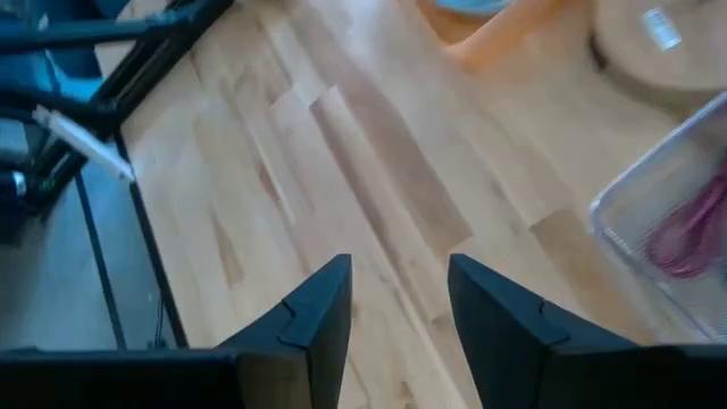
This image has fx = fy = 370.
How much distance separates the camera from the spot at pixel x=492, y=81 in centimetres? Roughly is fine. 35
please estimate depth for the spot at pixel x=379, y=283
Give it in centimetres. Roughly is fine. 38
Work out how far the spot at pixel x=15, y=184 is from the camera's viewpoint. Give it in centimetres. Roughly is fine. 65
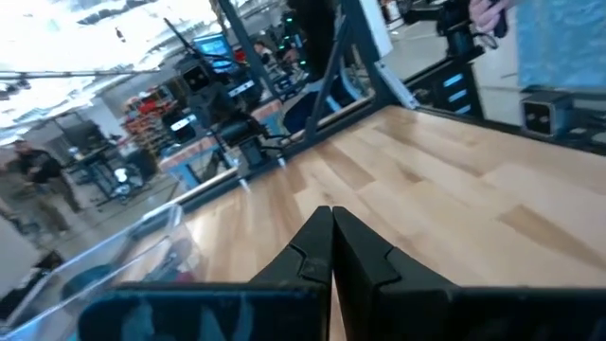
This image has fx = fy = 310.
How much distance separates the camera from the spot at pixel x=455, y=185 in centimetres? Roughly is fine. 37
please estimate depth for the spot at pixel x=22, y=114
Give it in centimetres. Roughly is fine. 362
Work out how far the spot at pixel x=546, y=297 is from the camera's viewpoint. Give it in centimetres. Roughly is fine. 3
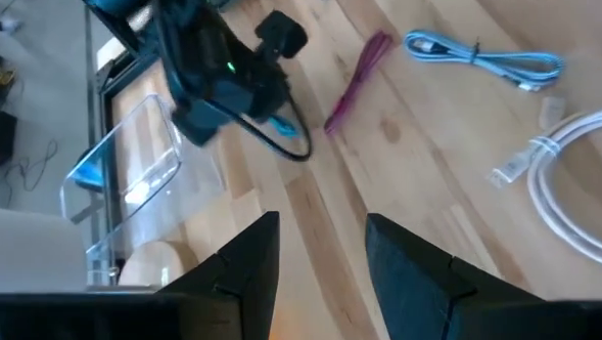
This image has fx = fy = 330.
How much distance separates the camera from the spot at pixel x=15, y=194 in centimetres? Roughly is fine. 294
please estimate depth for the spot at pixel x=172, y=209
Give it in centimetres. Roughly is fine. 53
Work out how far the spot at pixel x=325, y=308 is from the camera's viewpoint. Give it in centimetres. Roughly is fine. 37
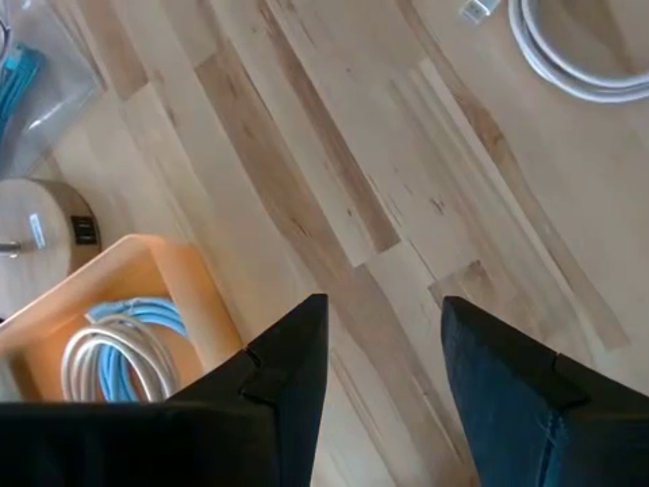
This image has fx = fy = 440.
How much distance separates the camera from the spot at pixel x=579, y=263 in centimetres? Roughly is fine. 30
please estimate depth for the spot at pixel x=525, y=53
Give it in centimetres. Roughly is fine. 30
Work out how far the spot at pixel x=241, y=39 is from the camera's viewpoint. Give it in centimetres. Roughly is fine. 39
